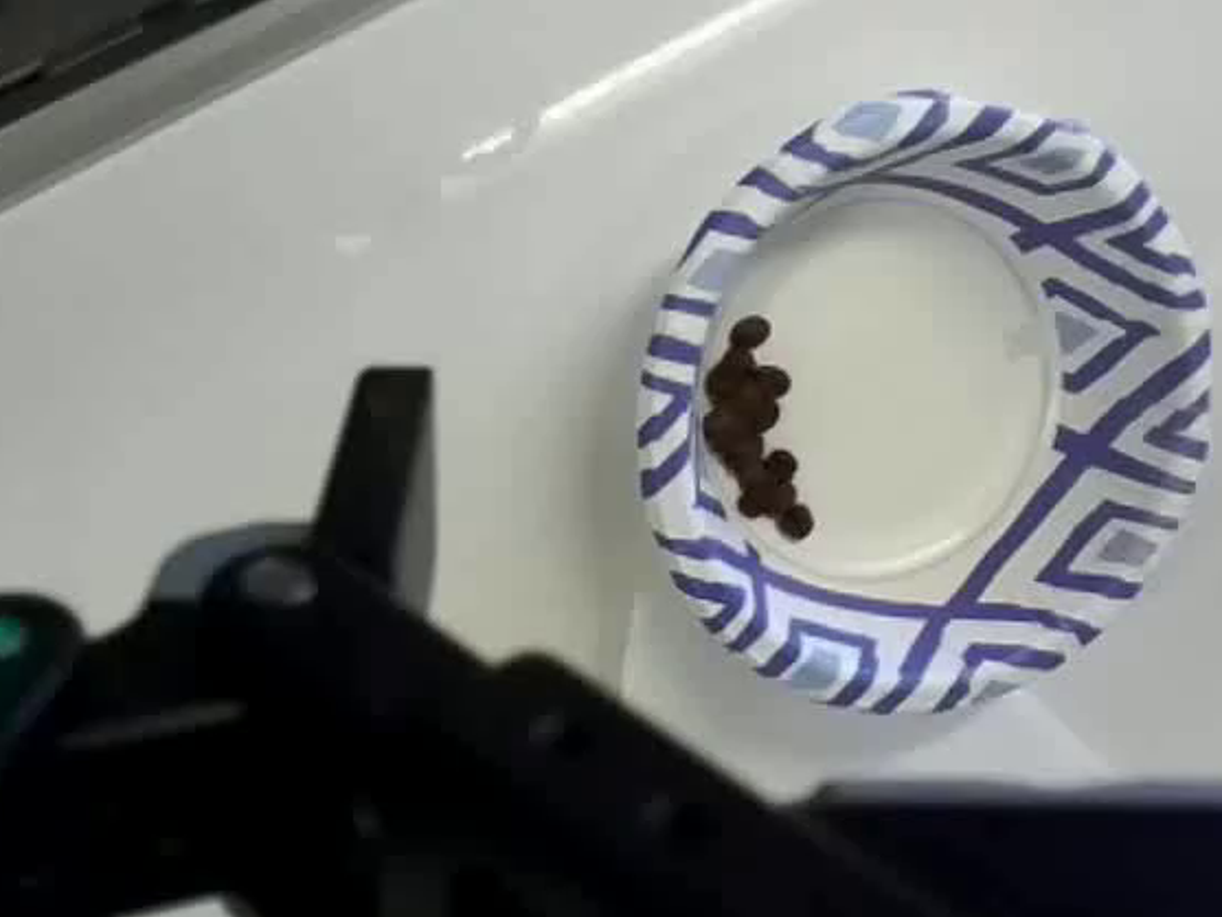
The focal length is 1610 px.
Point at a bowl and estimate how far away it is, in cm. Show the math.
Position in the image: (951, 251)
Edges: (923, 91), (923, 711)
Span in pixels = 711 − 91 = 620 px
Real span ≈ 15.0 cm
Distance from the camera = focal length × real span ÷ span in pixels = 1610 × 15.0 ÷ 620 = 39.0 cm
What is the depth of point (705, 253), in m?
0.36
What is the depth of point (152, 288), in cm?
37.0
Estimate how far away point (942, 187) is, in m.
0.40
